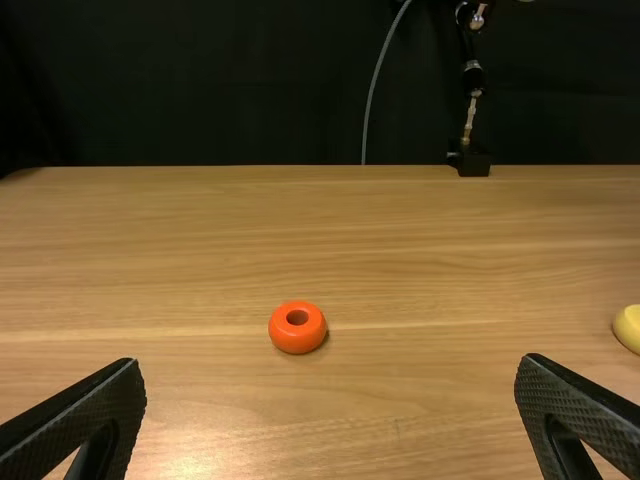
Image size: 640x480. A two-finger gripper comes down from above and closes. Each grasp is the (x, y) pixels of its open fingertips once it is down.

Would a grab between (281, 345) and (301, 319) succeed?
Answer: No

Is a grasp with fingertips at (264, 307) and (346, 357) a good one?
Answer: Yes

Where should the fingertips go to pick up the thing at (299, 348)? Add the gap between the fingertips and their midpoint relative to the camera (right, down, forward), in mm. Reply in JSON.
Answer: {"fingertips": [[255, 335], [338, 332]], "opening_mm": 63, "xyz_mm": [-20, 73, 299]}

